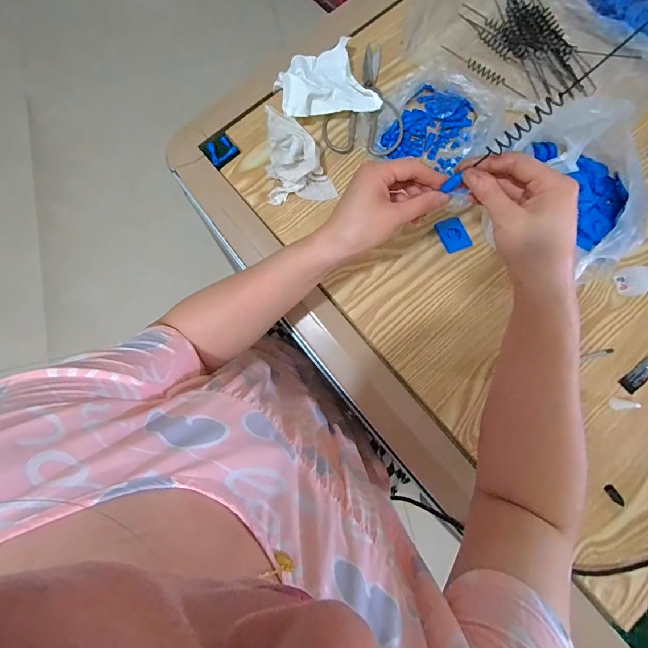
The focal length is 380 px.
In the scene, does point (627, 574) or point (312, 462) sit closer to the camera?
point (312, 462)

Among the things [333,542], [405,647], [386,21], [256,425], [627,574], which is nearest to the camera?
[405,647]

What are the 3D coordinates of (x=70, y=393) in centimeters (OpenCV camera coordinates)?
(-16.5, 4.5, 24.3)

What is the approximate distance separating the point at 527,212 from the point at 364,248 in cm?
12.6

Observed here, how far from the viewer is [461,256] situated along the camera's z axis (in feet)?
1.693

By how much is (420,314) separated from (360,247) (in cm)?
20.0

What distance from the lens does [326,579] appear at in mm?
261

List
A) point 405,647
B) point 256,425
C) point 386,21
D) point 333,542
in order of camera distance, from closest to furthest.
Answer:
point 405,647
point 333,542
point 256,425
point 386,21

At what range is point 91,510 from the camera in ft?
0.668

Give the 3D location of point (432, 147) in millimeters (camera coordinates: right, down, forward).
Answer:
(150, -250, 530)

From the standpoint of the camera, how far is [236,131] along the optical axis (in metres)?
0.521

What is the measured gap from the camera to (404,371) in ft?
1.632

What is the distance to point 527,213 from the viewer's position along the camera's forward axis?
297 mm

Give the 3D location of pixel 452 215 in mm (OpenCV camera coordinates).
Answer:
(171, -148, 522)

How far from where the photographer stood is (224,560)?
233 millimetres

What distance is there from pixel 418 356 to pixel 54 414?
39.2 centimetres

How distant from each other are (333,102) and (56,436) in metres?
0.500

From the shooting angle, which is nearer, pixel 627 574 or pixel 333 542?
pixel 333 542

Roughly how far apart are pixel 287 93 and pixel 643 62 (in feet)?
1.713

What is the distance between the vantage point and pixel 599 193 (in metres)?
0.523

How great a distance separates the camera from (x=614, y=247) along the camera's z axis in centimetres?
44.5

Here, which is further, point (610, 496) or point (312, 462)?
point (610, 496)

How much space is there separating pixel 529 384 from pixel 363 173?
224mm
